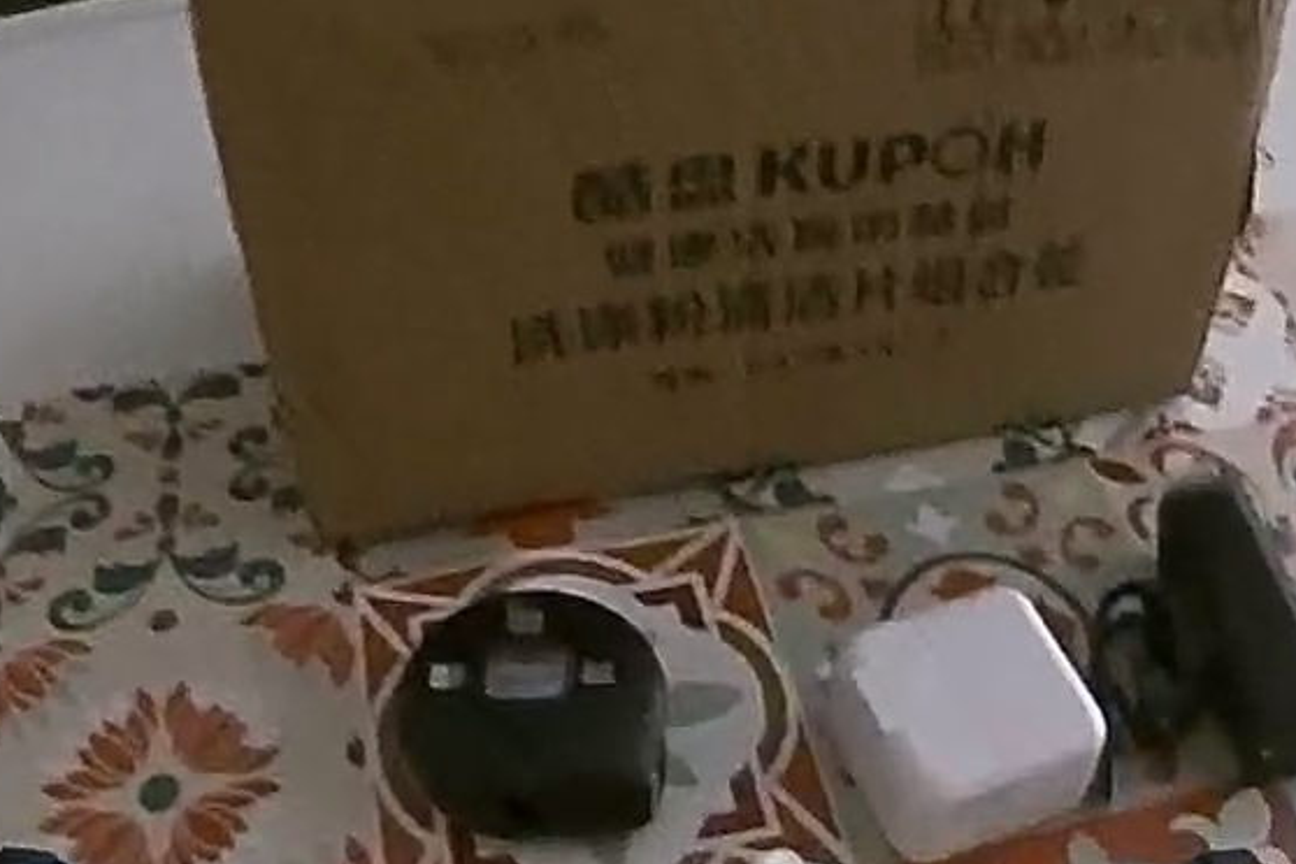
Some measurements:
**Question:** If one were laid flat on top of the other, which could completely hide the other from above, the white charger block near [962, 725] or the cardboard box near [679, 96]?
**Answer:** the cardboard box

**Question:** To centre the white charger block near [962, 725] in the photo, should the camera be panned left or right?
**Answer:** right

**Question:** Suppose the white charger block near [962, 725] exactly fills one box and the cardboard box near [679, 96] exactly fills another. Which box holds the white charger block near [962, 725], the smaller box or the bigger box?
**Answer:** the smaller box

